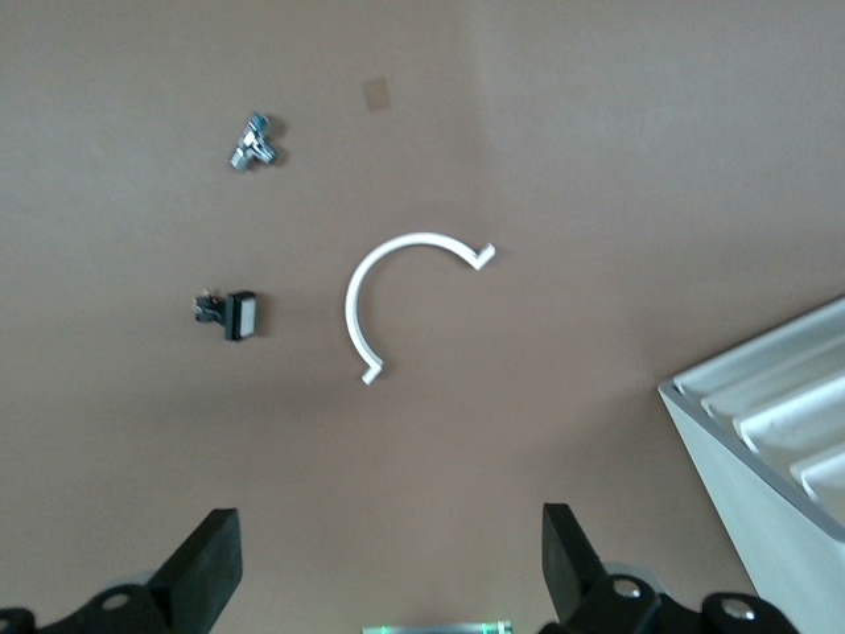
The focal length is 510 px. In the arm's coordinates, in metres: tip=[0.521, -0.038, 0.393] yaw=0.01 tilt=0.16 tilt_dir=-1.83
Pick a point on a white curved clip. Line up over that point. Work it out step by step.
White curved clip: pixel (477, 260)
Going straight down, the gripper lands at: (432, 290)
Gap right in the image ~ 0.047 m
Gap up in the image ~ 0.034 m
Image right, in the arm's axes = (cos(yaw), sin(yaw)) = (cos(0.01), sin(0.01)) = (1.000, 0.010)
Image up, in the arm's axes = (-sin(yaw), cos(yaw)) = (-0.010, 1.000)
Move = gap right * image right + gap up * image up = 0.047 * (1.000, 0.010) + 0.034 * (-0.010, 1.000) = (0.047, 0.034) m
Goal = tip + move = (0.521, -0.038) + (0.047, 0.034) = (0.568, -0.004) m
Length of the move = sqrt(0.047**2 + 0.034**2) = 0.058 m
Lined up before moving (within 0.02 m)? 0.058 >= 0.02, so no
